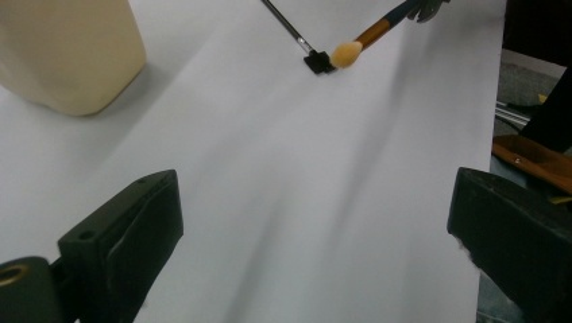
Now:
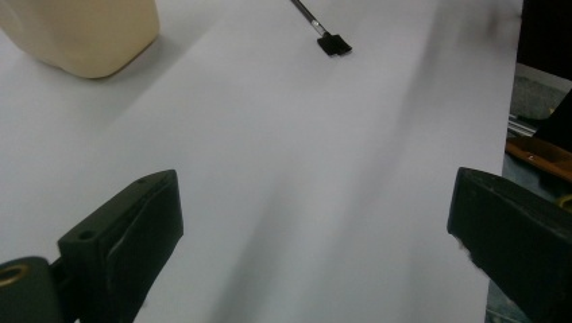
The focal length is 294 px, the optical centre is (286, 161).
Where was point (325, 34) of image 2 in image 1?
[312, 52]
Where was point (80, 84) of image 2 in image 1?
[70, 120]
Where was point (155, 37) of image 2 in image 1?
[142, 66]
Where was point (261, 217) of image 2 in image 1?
[256, 248]
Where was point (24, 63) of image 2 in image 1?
[12, 103]
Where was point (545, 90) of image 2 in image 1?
[534, 76]
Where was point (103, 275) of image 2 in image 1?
on the gripper
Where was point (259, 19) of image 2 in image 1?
[245, 39]
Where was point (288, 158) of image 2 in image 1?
[279, 185]
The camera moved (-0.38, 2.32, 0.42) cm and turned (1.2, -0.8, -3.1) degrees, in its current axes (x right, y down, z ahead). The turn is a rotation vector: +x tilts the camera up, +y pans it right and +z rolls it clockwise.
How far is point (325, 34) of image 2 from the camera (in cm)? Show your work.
Match in image 1: (312, 52)
Lens distortion: small
Corrected for the turn = (312, 52) rotated by (-1.2, 0.8, 3.1) degrees = (322, 60)
Disparity in y = 60 - 34 = 26 px
Pixels from centre = 60 - 161 = -101 px
Depth = (focal length × move down - pixels from centre × move ahead) / disparity = (294 × 2.32 - (-101) × 0.42) / 26 = (682.08 - (-42.42)) / 26 = 724.5 / 26 = 27.9 cm
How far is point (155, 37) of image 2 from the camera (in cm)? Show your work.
Match in image 1: (142, 66)
Lens distortion: small
Corrected for the turn = (142, 66) rotated by (-1.2, 0.8, 3.1) degrees = (153, 66)
Disparity in y = 66 - 37 = 29 px
Pixels from centre = 66 - 161 = -95 px
Depth = (focal length × move down - pixels from centre × move ahead) / disparity = (294 × 2.32 - (-95) × 0.42) / 29 = (682.08 - (-39.9)) / 29 = 721.98 / 29 = 24.9 cm
